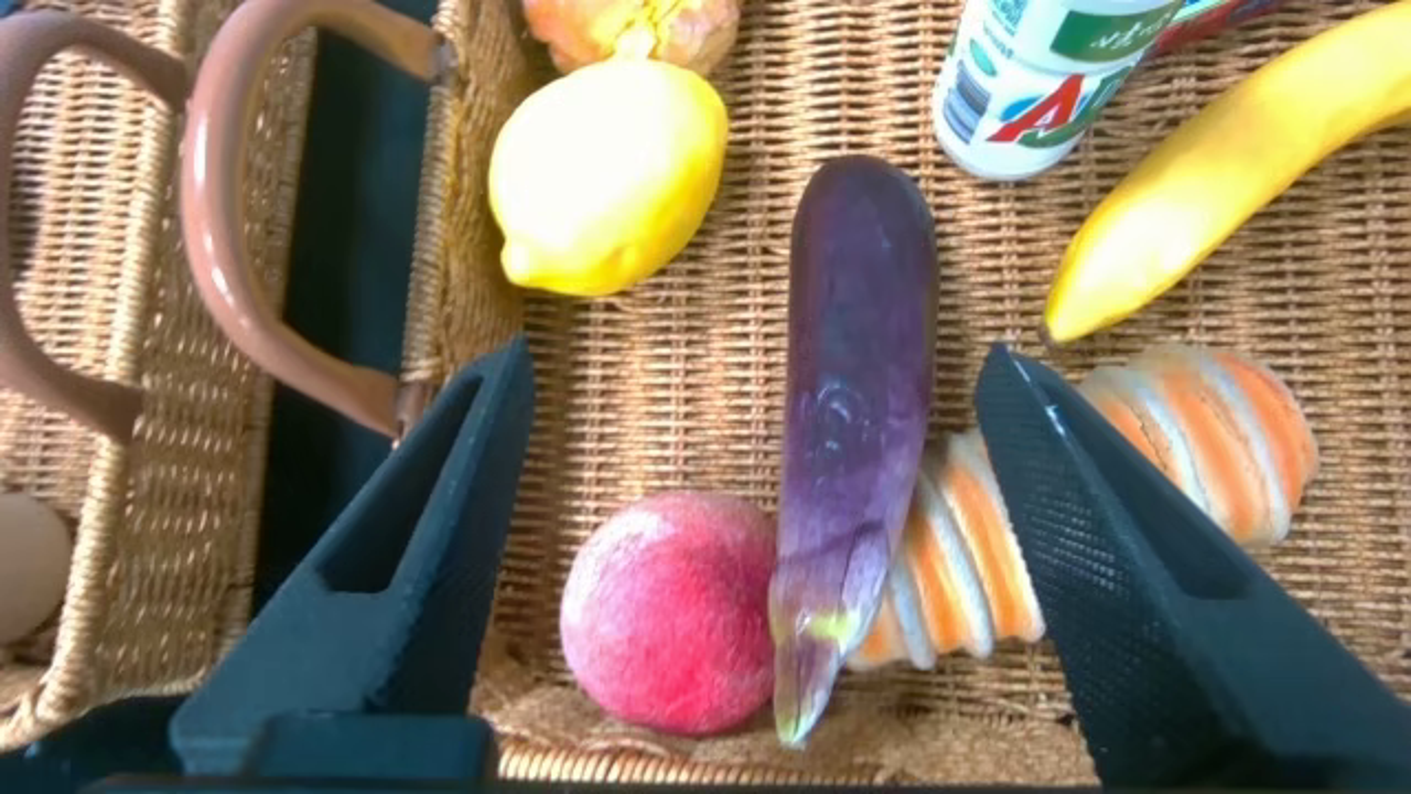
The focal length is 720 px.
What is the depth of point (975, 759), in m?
0.195
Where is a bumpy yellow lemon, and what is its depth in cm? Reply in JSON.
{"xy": [609, 144], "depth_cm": 21.0}
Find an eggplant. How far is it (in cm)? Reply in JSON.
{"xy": [865, 223], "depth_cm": 20.7}
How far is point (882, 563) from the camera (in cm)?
16.7
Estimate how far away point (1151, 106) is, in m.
0.248
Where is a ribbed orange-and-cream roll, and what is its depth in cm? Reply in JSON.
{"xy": [1202, 409], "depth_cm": 19.6}
